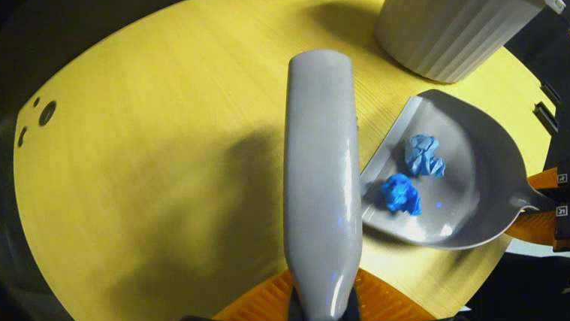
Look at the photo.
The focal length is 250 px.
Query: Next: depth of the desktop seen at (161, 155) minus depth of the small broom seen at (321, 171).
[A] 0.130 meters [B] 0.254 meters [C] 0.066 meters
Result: A
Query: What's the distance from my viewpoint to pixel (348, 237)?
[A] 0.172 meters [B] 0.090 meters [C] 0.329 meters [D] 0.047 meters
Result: B
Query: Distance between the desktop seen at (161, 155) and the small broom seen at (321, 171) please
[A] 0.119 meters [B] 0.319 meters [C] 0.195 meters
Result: C
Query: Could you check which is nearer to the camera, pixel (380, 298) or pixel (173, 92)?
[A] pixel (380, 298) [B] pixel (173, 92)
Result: A
